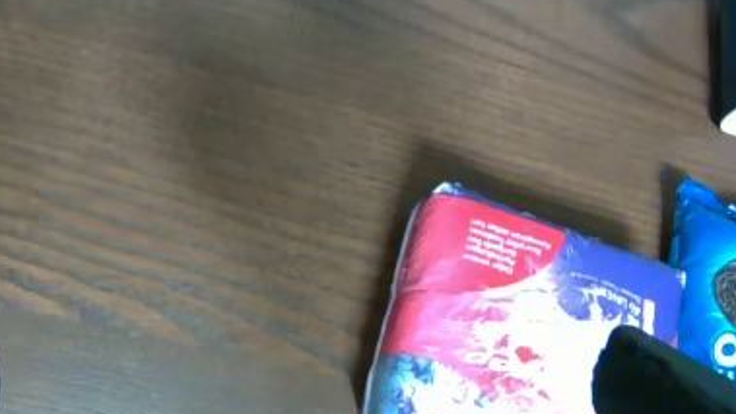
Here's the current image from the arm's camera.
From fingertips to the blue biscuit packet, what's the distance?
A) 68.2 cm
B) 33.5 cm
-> B
